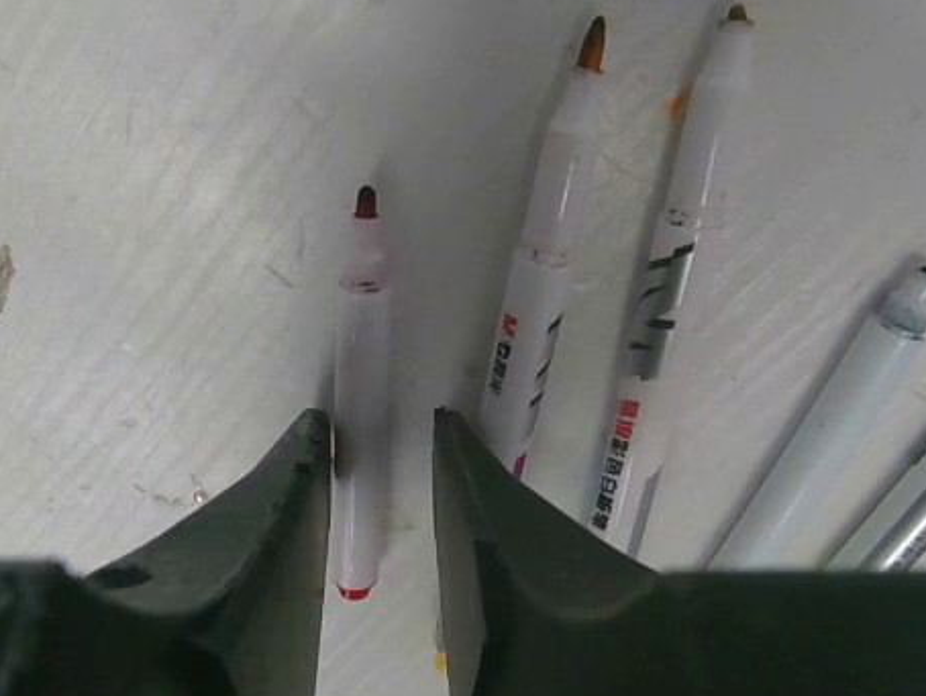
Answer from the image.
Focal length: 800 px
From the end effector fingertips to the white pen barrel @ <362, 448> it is 6mm.
